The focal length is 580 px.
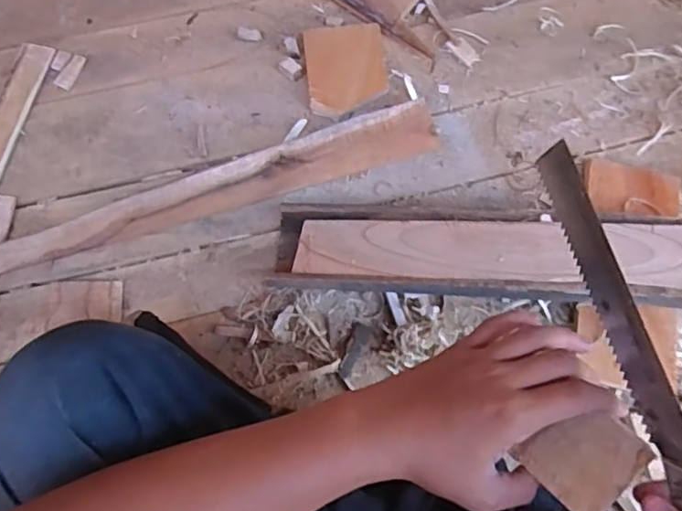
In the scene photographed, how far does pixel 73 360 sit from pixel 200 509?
13.0cm

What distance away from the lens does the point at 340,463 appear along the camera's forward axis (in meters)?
0.344

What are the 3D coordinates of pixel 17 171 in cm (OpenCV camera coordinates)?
(-36.6, -9.6, 62.3)

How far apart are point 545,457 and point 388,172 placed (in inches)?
14.07

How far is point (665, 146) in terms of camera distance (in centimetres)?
66.6

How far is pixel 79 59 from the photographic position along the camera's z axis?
0.660 meters

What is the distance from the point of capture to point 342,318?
611mm

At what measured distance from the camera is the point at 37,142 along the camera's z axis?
2.083 feet

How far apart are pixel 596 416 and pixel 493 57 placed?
1.541 ft

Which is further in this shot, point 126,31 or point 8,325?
point 126,31

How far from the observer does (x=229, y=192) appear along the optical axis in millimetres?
619

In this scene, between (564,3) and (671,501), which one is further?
(564,3)

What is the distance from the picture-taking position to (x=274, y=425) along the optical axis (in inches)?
14.00

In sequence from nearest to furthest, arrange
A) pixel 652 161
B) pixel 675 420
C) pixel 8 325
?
pixel 675 420, pixel 8 325, pixel 652 161

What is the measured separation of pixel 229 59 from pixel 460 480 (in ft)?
1.747

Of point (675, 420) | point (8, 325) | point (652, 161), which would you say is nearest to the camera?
point (675, 420)

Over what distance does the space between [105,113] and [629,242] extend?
22.66 inches

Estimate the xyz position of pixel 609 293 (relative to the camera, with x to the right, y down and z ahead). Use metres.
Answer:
(0.156, 0.021, 0.351)

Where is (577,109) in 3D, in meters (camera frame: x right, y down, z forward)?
(0.275, -0.174, 0.677)

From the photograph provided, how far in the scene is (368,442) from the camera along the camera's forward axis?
0.349 meters

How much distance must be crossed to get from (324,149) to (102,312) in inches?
11.41

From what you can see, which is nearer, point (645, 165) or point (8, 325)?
point (8, 325)

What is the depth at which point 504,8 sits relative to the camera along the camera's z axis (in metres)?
0.711
